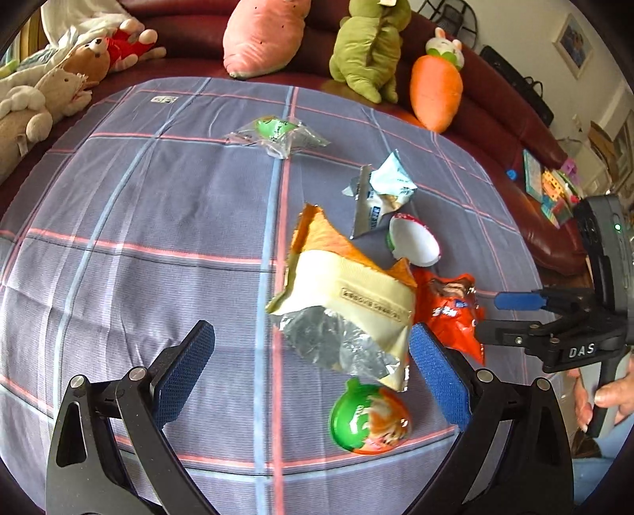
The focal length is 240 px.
The surface at x=506, y=171 is at a depth of 101 centimetres.
In this image, the depth of the surface at x=333, y=369 is roughly 16 centimetres.
Between the surface at x=205, y=273 and the surface at x=326, y=149, the one closer to the camera is the surface at x=205, y=273.
The z-distance from the camera to the surface at x=237, y=413 is 13 centimetres.
Relative to the camera, the surface at x=421, y=66 sits at a depth of 64 centimetres.
The camera's distance to the surface at x=237, y=429 comes out to 12 centimetres.
